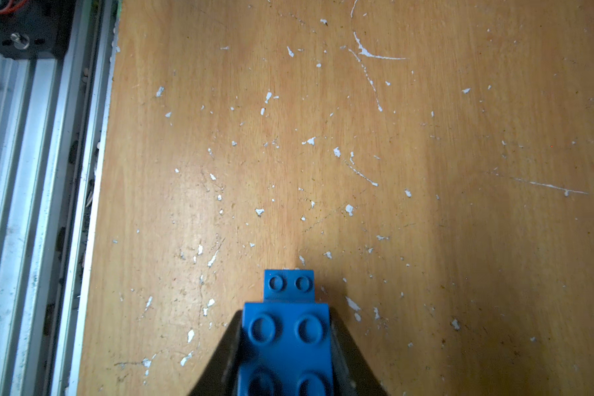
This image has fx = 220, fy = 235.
The left/right displacement of the blue brick seen at column 286, row 359 relative to the tool tip is 0.2 cm right.
